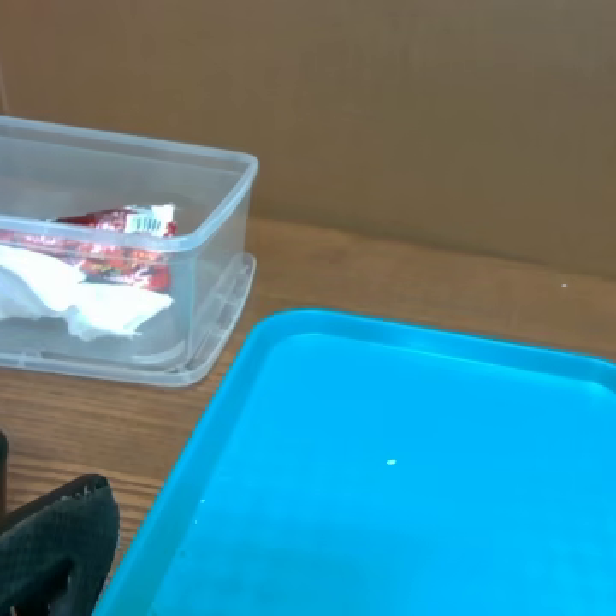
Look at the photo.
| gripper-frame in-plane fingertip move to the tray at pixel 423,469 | 2.2 cm to the right, then 15.6 cm down |
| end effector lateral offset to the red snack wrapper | 15.6 cm to the left |
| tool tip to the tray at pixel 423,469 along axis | 18.1 cm |
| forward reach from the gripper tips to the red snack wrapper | 22.7 cm |
